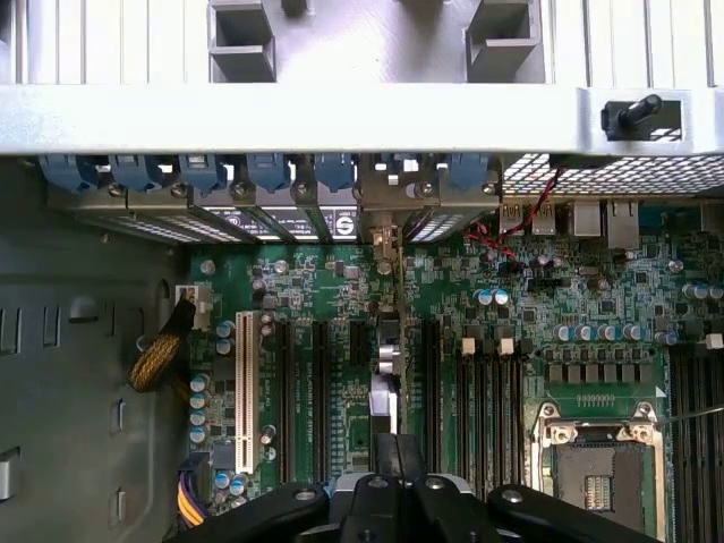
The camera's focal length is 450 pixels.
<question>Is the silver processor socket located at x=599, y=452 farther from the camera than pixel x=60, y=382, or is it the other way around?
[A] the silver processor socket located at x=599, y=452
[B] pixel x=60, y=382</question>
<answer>[A]</answer>
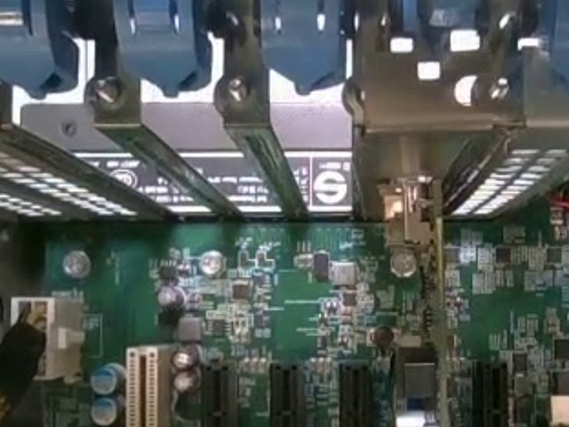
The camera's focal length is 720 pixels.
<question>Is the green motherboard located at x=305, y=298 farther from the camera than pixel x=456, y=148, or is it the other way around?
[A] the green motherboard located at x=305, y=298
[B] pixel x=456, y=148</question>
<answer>[A]</answer>
